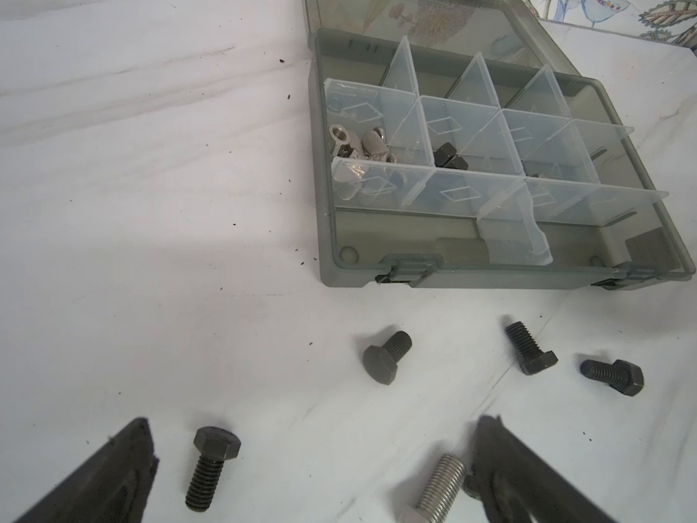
If you numbered the threaded shank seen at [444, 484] and the short black hex-head screw seen at [217, 444] from right to left, which would get number 1: the threaded shank or the short black hex-head screw seen at [217, 444]?
the threaded shank

To close the gap between the threaded shank and the short black hex-head screw seen at [217, 444] by moving only the threaded shank, which way should the arm slide it in the image, left or right?
left

